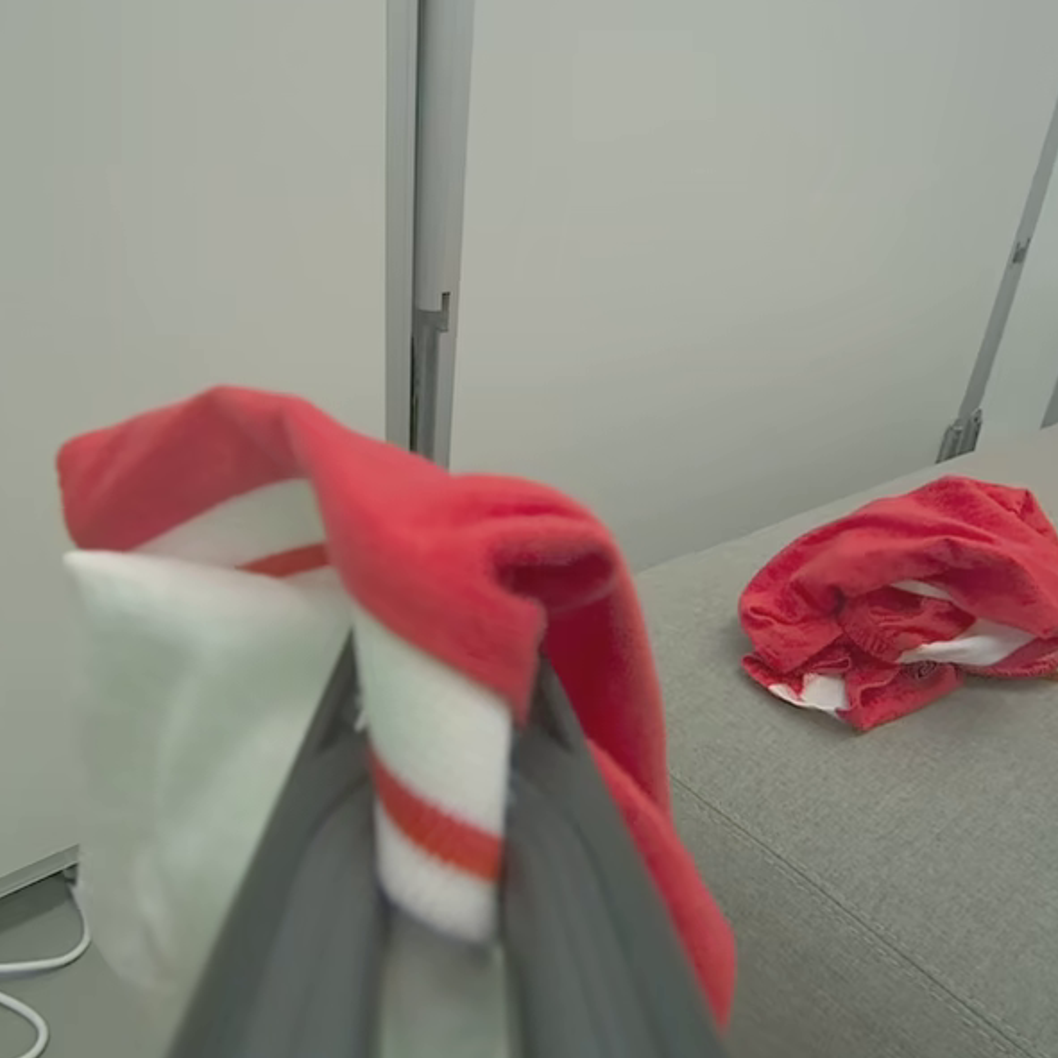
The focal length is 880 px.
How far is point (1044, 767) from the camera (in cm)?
43.6
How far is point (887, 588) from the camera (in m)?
0.482
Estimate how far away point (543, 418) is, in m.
0.872
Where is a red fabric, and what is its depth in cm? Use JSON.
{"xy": [962, 537], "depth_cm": 45.0}
